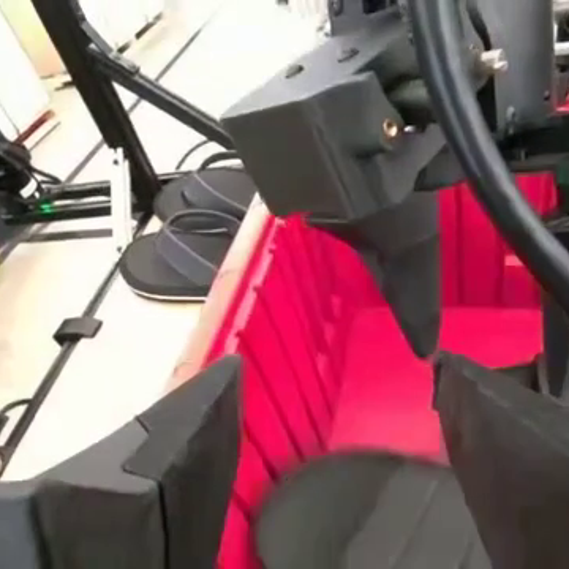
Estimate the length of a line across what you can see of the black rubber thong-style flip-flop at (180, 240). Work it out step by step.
Real size ~ 12.0 cm
Edge pixels: (153, 297), (195, 210)
Size in pixels = sqrt((195 - 153)**2 + (297 - 210)**2) = 97 px
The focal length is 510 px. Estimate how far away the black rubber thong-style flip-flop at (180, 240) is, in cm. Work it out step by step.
Distance = focal length * real size / size in pixels = 510 * 12.0 / 97 = 63.1 cm
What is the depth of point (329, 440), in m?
0.41
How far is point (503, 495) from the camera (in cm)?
7.8
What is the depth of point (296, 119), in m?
0.12
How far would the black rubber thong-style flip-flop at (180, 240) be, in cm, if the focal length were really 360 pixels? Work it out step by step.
Distance = focal length * real size / size in pixels = 360 * 12.0 / 97 = 44.5 cm
